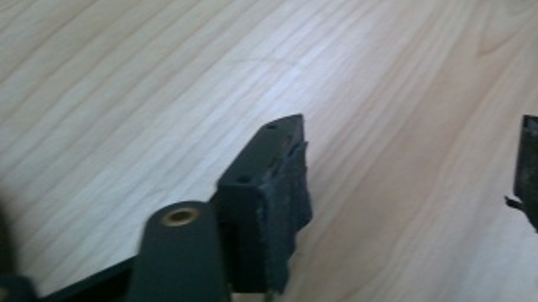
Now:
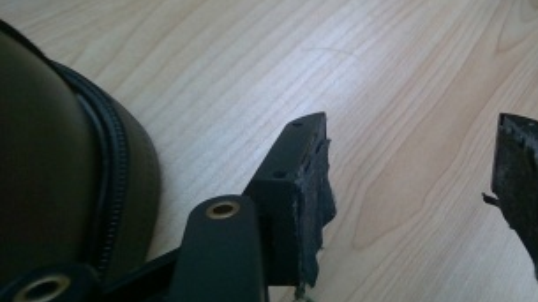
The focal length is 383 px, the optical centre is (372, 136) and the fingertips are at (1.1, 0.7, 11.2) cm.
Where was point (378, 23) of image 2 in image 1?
[330, 23]
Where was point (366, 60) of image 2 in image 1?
[314, 72]
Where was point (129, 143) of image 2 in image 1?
out of view
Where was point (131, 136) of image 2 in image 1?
out of view
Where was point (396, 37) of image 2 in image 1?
[353, 40]
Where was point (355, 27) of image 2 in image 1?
[300, 29]
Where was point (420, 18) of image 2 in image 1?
[384, 15]
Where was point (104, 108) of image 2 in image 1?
out of view
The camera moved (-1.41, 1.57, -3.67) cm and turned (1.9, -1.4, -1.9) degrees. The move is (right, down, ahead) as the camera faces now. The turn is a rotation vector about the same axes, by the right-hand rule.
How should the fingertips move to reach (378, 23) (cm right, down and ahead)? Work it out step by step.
Match in image 1: (330, 23)
Lens distortion: small
Corrected for the turn = (330, 23) rotated by (-1.9, 1.4, 1.9) degrees = (343, 36)
Disparity in x = 343 − 378 = -35 px
Pixels from centre = 343 − 372 = -29 px
Depth = (focal length × move right − pixels from centre × move ahead) / disparity = (383 × (-1.41) − (-29) × (-3.67)) / (-35) = (-540.03 − 106.43) / (-35) = -646.46 / (-35) = 18.5 cm
Right of the camera = (x − centre x) × depth / focal length = (378 − 372) × 18.5 / 383 = 0.3 cm
Down from the camera = (y − centre y) × depth / focal length = (23 − 136) × 18.5 / 383 = -5.5 cm
From the fingertips = (right, down, depth) − fingertips = (0.3, -5.5, 18.5) − (1.1, 0.7, 11.2) = (-0.8, -6.2, 7.3) cm
Between the fingers? no
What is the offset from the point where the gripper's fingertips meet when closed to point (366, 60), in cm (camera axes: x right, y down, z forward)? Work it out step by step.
Match in image 1: (314, 72)
Lens distortion: small
Corrected for the turn = (314, 72) rotated by (-1.9, 1.4, 1.9) degrees = (326, 83)
Disparity in x = 326 − 366 = -40 px
Pixels from centre = 326 − 372 = -46 px
Depth = (focal length × move right − pixels from centre × move ahead) / disparity = (383 × (-1.41) − (-46) × (-3.67)) / (-40) = (-540.03 − 168.82) / (-40) = -708.85 / (-40) = 17.7 cm
Right of the camera = (x − centre x) × depth / focal length = (366 − 372) × 17.7 / 383 = -0.3 cm
Down from the camera = (y − centre y) × depth / focal length = (60 − 136) × 17.7 / 383 = -3.5 cm
From the fingertips = (right, down, depth) − fingertips = (-0.3, -3.5, 17.7) − (1.1, 0.7, 11.2) = (-1.4, -4.2, 6.5) cm
Between the fingers? no
